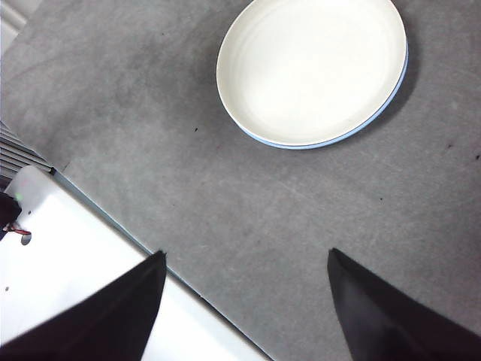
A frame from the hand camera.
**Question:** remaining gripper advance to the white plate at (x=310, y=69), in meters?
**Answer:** Around 0.303 metres to go.

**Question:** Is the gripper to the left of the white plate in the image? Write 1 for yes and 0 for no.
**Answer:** 1

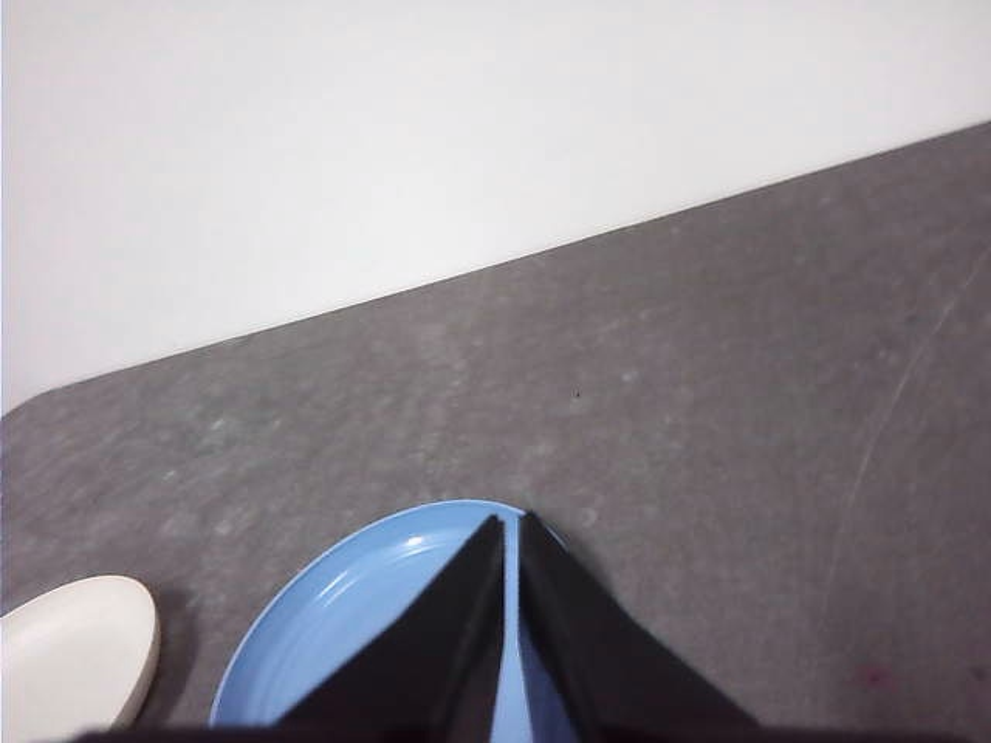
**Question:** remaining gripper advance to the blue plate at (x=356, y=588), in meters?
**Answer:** Around 0.240 metres to go.

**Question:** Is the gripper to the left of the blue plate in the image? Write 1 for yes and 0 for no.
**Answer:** 0

